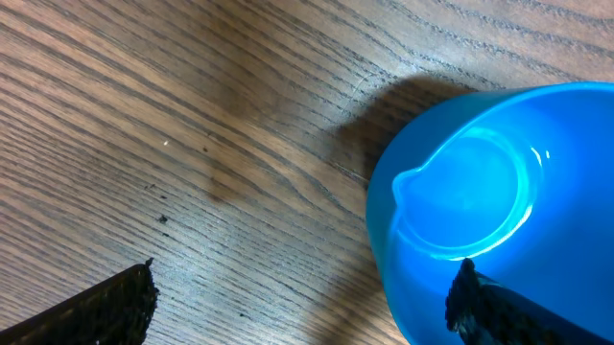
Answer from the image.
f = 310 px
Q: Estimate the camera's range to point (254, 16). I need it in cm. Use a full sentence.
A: The depth of point (254, 16) is 10.6 centimetres.
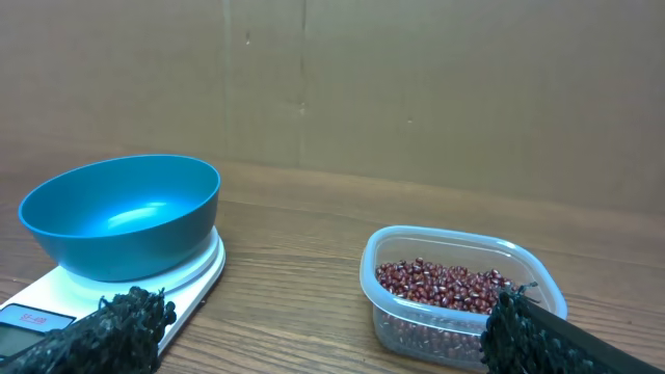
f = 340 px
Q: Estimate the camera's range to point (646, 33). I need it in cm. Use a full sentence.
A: The depth of point (646, 33) is 46.4 centimetres.
